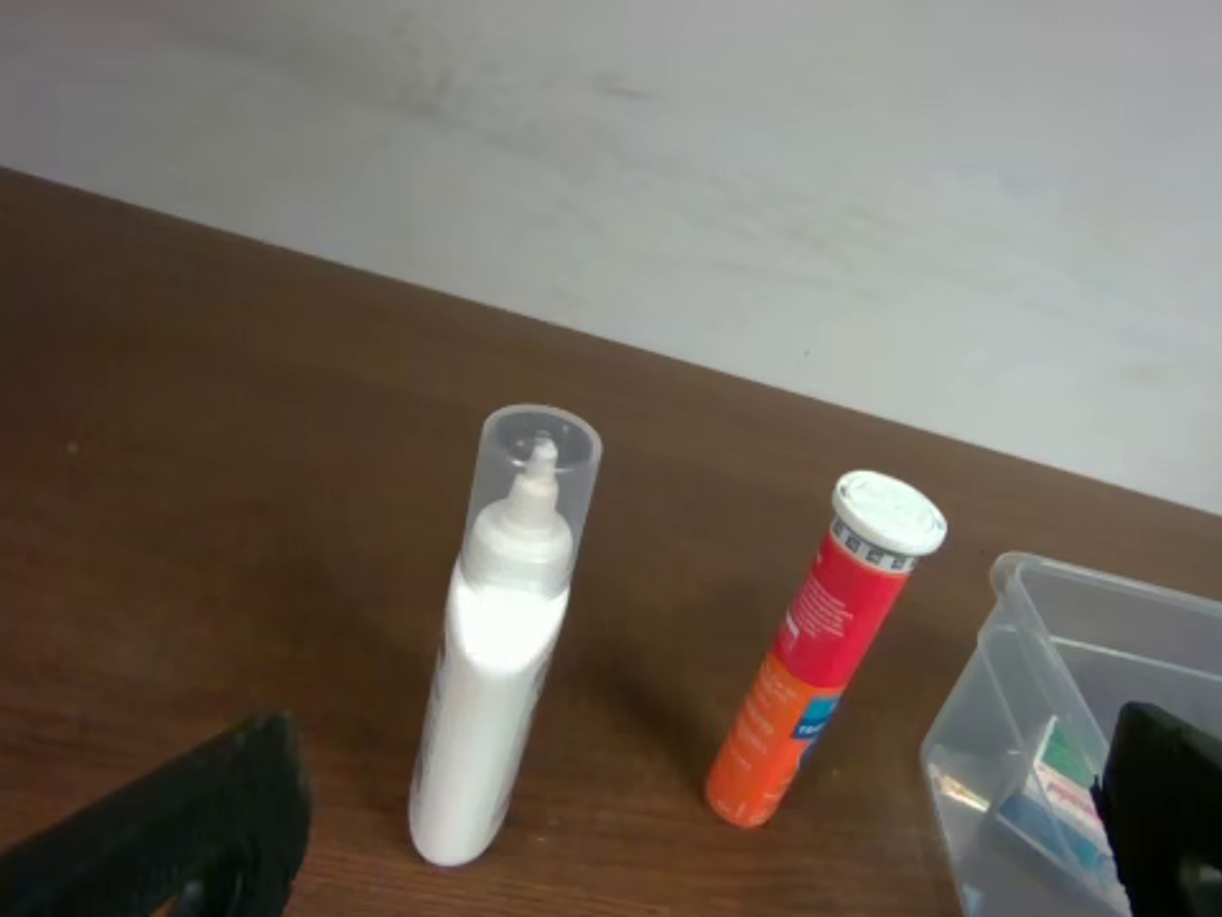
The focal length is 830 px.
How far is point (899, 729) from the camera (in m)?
0.364
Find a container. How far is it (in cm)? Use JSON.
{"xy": [1098, 640], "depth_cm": 32.7}
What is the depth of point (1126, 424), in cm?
67.5
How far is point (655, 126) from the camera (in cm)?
54.7
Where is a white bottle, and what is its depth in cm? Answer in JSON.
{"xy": [543, 447], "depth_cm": 20.1}
